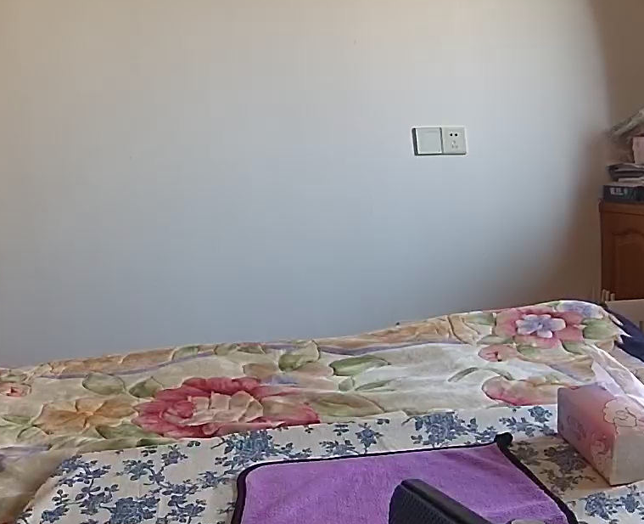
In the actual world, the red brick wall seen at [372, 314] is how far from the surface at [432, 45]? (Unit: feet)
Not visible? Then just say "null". null
Give the depth of the blue-flowered cloth seen at [117, 515] relative to the camera. (Unit: feet)
Not visible? Then just say "null". Around 1.7 ft
